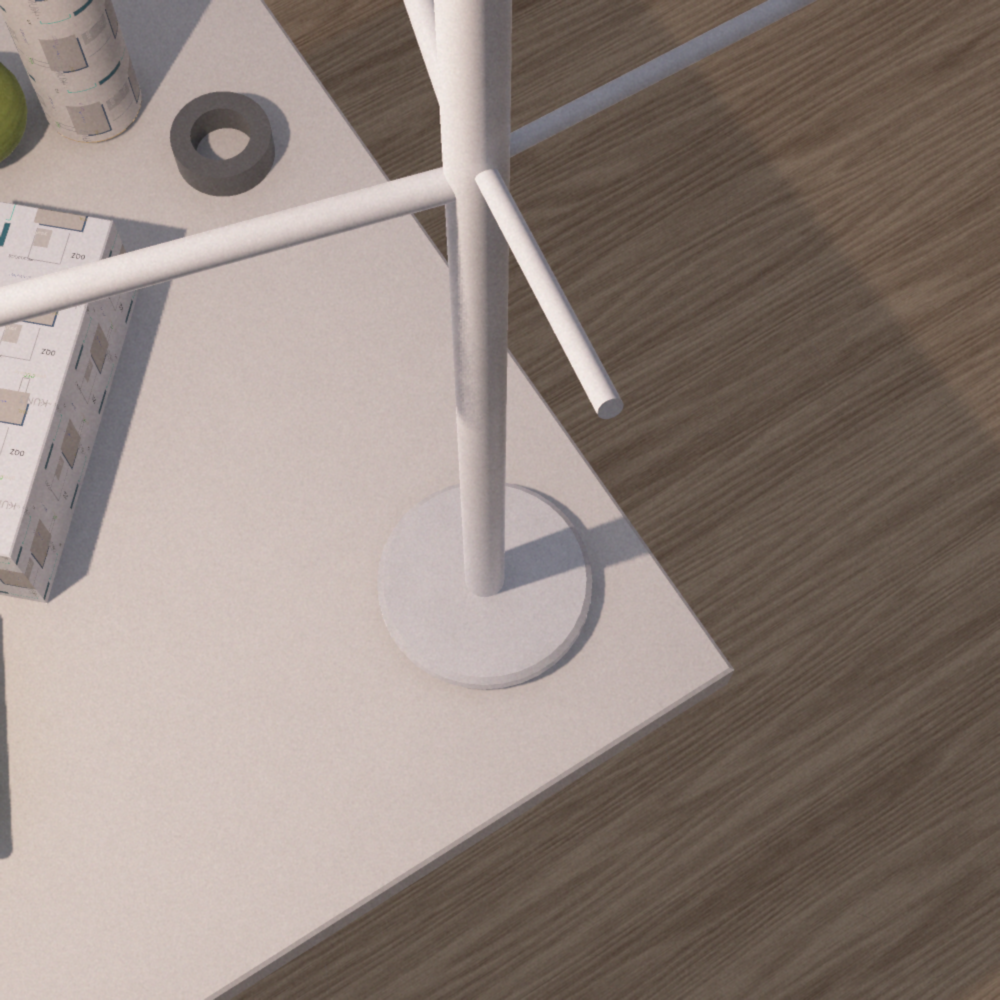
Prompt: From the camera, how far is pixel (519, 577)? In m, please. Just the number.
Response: 0.84

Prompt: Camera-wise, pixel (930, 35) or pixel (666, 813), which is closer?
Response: pixel (666, 813)

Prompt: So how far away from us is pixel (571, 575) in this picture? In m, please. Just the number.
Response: 0.84

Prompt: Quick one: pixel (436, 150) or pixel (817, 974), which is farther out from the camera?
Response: pixel (436, 150)

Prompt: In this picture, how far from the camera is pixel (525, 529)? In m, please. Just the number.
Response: 0.85

